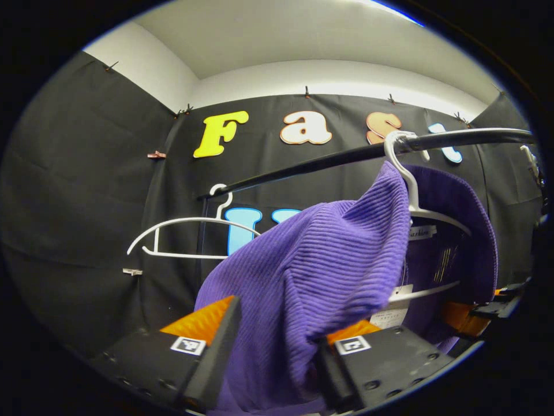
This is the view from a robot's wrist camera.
Could you figure out which of the black rail near (317, 164) and the purple sweater near (317, 259) is farther away?
A: the purple sweater B: the black rail
-> B: the black rail
Compare the spot at pixel (191, 325) with the spot at pixel (124, 203): which one is closer to the camera?
A: the spot at pixel (191, 325) B: the spot at pixel (124, 203)
-> A: the spot at pixel (191, 325)
Distance from the purple sweater near (317, 259) to the spot at pixel (124, 203)?
A: 0.968 metres B: 2.128 metres
-> A: 0.968 metres
